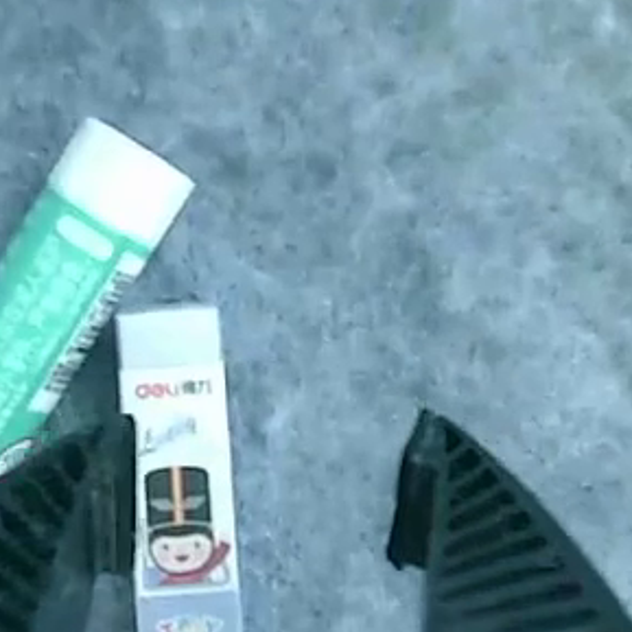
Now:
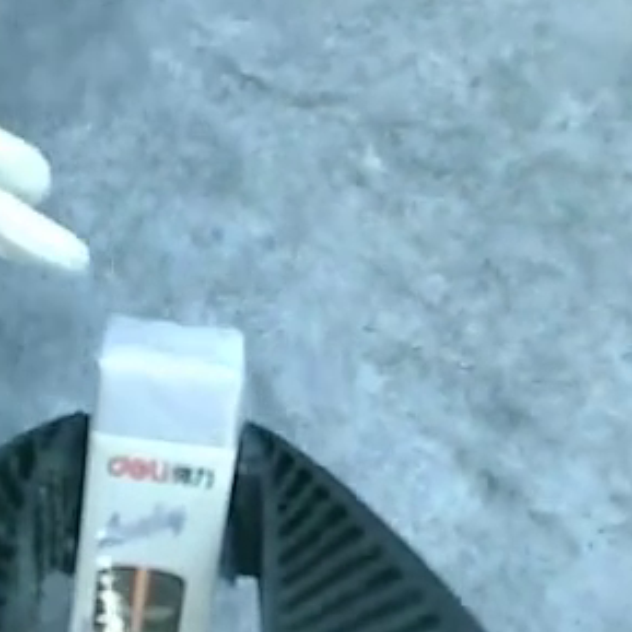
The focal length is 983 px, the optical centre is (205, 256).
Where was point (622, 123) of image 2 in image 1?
out of view
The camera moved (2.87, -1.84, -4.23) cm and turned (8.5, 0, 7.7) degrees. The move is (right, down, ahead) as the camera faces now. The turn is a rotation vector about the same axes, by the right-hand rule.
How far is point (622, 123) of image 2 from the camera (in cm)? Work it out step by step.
Same point in image 1: out of view, so can't triangulate
Depth by eye ≈ 20.6 cm
